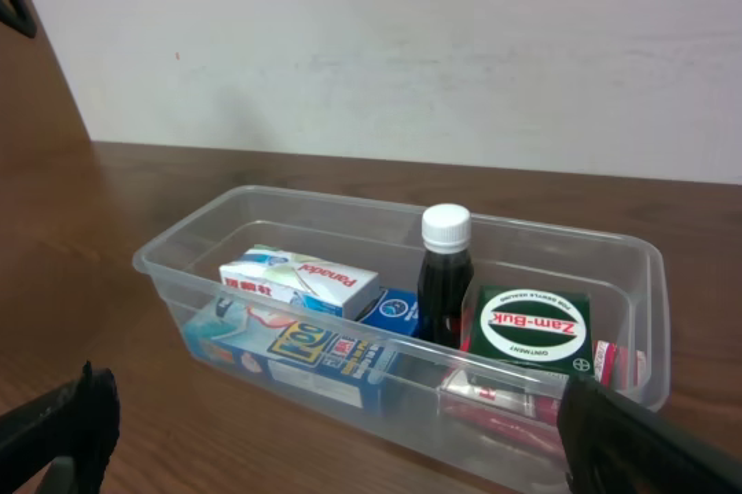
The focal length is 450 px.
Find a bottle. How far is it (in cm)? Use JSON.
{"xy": [447, 266], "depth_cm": 27.9}
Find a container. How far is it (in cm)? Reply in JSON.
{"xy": [359, 232], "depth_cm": 35.7}
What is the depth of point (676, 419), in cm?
26.4
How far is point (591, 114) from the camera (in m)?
0.51
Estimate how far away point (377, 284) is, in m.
0.34
